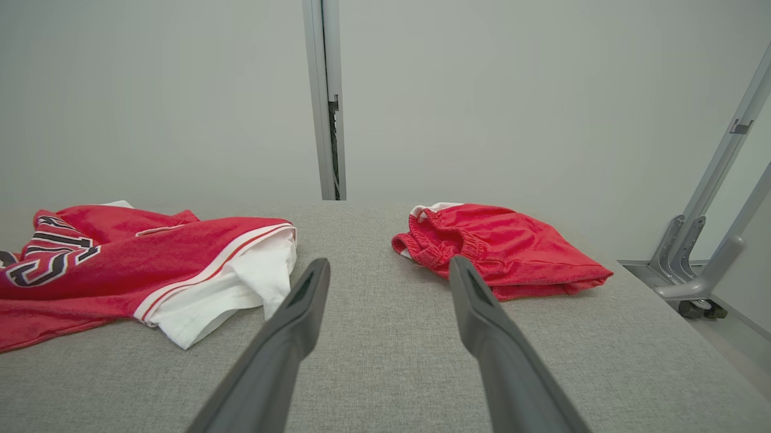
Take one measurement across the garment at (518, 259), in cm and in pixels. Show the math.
Physical size: about 18.8 cm
Edge pixels: (409, 216), (589, 287)
Apparent size = sqrt((589 - 409)^2 + (287 - 216)^2) = 193 px
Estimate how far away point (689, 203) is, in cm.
73.8
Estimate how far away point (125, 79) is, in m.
0.51
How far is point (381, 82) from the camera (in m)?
0.54
